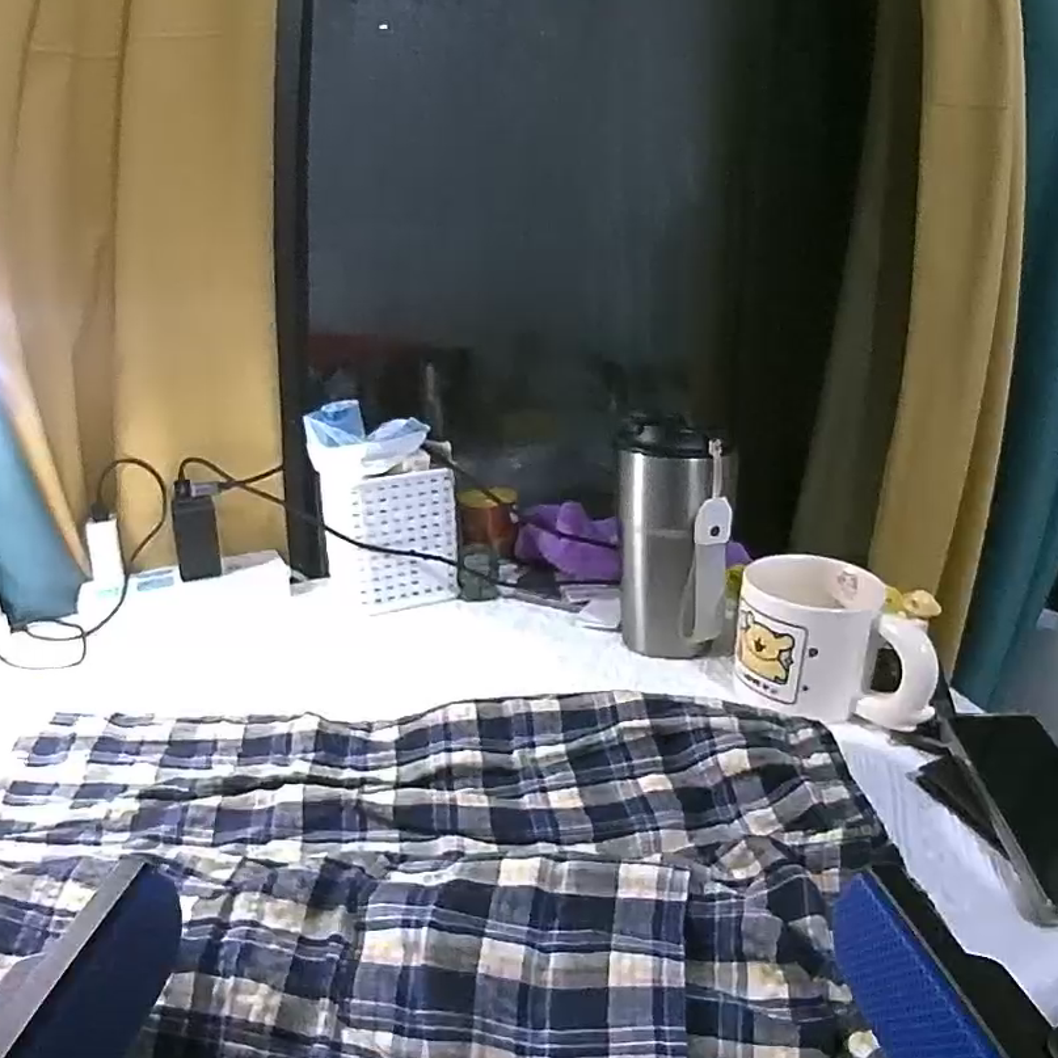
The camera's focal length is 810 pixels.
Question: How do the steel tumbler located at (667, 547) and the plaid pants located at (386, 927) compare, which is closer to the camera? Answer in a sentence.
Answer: The plaid pants are in front.

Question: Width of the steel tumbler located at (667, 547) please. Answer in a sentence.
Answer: I'd say 8 centimetres.

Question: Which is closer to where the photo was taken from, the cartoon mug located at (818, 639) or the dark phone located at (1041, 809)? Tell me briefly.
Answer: Going with the dark phone.

